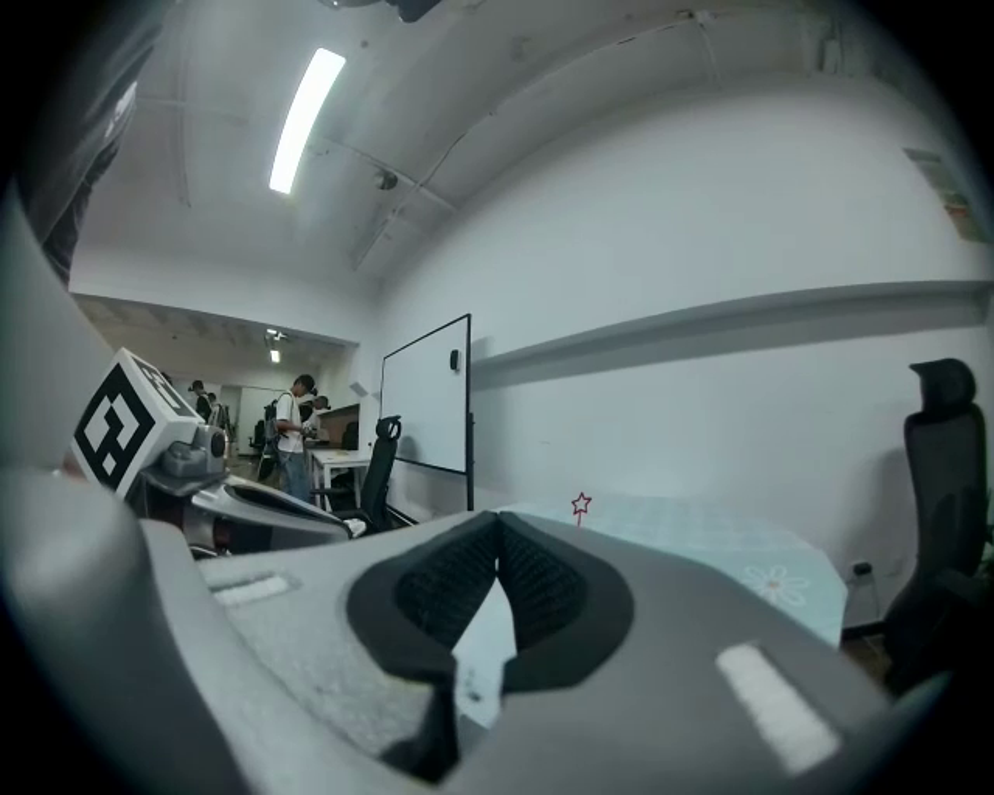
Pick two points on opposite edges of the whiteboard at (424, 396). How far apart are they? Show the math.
Actual size: about 87.5 cm
Opposite edges: (423, 464), (425, 335)
Apparent size = sqrt((425 - 423)^2 + (464 - 335)^2) = 129 px
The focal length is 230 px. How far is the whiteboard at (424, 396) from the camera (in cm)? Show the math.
Distance = focal length * actual size / apparent size = 230 * 87.5 / 129 = 156.0 cm
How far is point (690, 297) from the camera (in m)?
0.70
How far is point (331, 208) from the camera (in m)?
1.83
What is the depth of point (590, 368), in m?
1.11
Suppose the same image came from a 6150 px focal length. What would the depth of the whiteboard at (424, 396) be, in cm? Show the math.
Distance = focal length * actual size / apparent size = 6150 * 87.5 / 129 = 4171.5 cm
